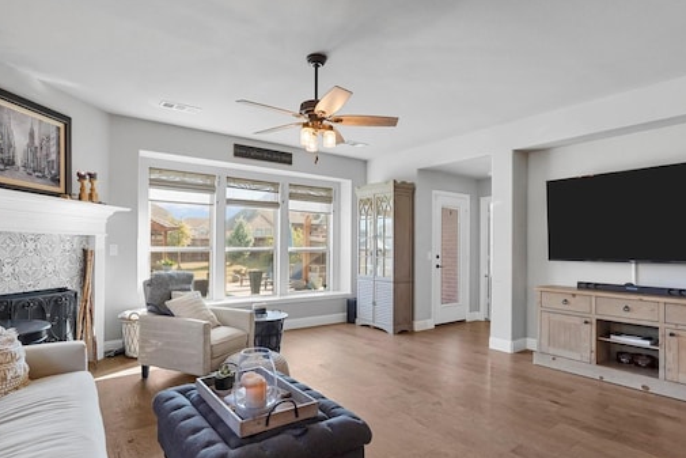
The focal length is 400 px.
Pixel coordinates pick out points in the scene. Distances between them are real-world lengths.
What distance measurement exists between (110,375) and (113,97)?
2.65m

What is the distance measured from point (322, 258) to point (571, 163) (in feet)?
12.1

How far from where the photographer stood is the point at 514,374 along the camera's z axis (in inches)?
150

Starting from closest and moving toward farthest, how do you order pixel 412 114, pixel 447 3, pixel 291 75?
pixel 447 3 < pixel 291 75 < pixel 412 114

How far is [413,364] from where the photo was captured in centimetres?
409

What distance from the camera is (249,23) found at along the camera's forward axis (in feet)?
8.41

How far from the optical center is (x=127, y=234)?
441cm

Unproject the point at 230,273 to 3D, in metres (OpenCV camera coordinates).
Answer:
(-1.58, 0.63, 5.46)

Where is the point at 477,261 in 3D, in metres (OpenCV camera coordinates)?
(2.26, 0.56, 6.73)

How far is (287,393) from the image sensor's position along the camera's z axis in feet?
6.33

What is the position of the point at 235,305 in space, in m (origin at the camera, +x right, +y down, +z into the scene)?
(-1.44, 1.02, 5.22)

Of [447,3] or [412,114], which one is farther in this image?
[412,114]

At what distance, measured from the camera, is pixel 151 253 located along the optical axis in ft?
15.9

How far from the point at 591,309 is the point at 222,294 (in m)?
4.27

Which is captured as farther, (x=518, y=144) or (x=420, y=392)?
(x=518, y=144)

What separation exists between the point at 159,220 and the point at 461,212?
4.53m

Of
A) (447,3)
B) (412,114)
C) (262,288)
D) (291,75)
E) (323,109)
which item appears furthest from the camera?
(262,288)

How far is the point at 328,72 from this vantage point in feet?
10.8

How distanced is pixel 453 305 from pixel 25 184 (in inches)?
222

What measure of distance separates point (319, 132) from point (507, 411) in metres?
2.52

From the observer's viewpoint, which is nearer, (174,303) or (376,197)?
(174,303)

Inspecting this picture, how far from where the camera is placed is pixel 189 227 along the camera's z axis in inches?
202

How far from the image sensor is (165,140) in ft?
15.4
